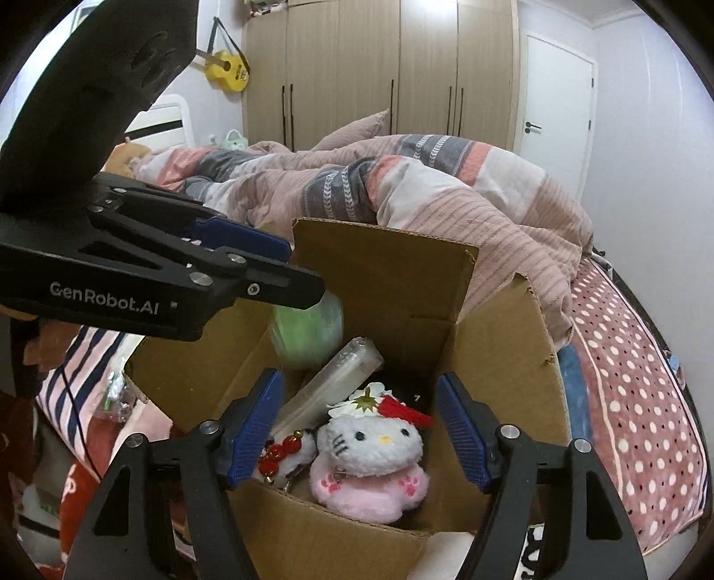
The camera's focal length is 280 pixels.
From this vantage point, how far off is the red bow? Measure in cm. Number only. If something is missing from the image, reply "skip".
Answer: 16.4
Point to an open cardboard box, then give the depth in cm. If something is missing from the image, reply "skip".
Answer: (500, 357), 13.7 centimeters
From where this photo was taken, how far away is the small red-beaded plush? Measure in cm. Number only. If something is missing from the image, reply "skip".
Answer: 17.5
